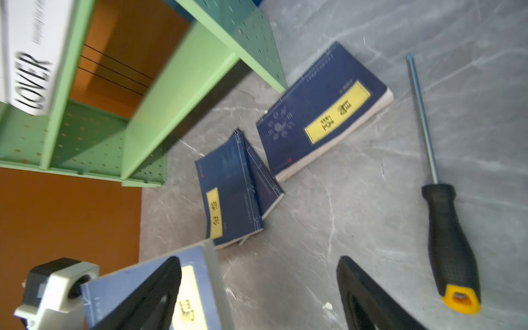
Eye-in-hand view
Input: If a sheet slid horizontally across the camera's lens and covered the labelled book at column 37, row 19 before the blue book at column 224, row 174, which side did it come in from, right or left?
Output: left
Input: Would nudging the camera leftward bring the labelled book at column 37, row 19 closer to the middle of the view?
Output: yes
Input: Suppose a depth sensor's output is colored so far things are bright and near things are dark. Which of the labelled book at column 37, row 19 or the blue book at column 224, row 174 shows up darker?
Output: the labelled book
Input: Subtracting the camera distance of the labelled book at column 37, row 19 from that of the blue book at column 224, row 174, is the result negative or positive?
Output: positive
